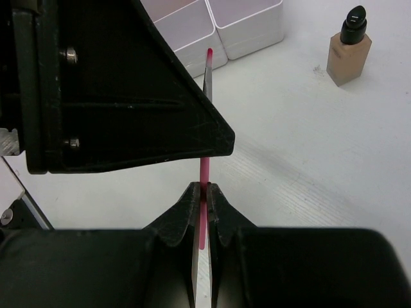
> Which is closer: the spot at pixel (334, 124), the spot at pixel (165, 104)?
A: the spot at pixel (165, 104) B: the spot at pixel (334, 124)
A: the spot at pixel (165, 104)
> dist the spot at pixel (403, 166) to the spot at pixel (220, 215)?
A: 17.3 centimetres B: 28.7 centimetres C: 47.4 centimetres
B: 28.7 centimetres
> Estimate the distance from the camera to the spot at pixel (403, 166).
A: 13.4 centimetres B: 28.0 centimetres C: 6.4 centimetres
B: 28.0 centimetres
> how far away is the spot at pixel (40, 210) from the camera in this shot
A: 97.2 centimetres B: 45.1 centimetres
B: 45.1 centimetres
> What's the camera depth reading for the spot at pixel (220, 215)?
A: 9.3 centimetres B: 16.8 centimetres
A: 9.3 centimetres
